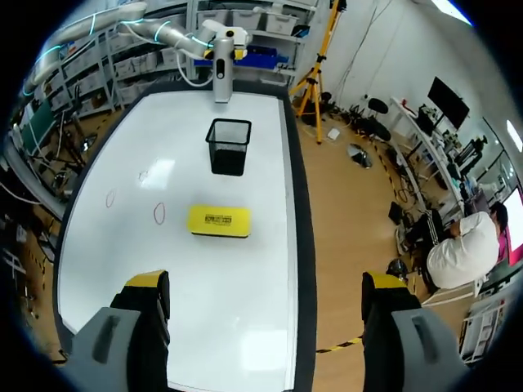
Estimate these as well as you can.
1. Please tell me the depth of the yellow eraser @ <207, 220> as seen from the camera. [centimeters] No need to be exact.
Approximately 28 cm.
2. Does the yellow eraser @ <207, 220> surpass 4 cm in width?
Yes.
